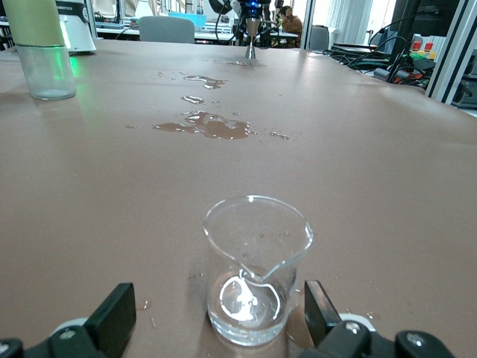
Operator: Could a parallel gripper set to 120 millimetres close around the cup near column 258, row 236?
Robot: Yes
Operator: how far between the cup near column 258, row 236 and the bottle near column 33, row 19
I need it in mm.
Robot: 492
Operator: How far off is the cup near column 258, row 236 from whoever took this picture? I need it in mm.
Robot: 223
